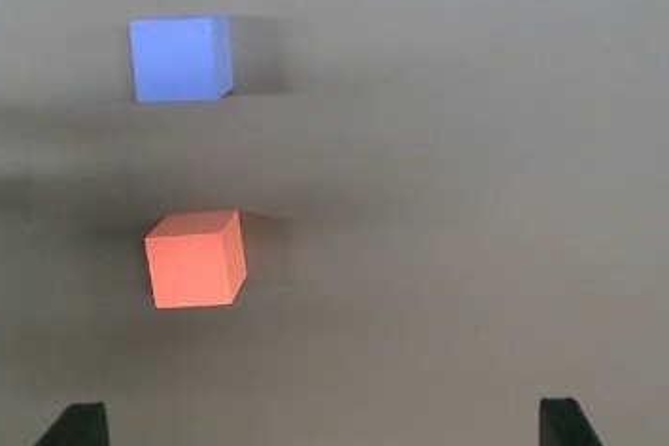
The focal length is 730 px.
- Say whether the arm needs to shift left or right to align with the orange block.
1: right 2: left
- 2: left
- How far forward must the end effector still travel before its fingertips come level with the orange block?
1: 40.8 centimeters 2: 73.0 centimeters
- 1: 40.8 centimeters
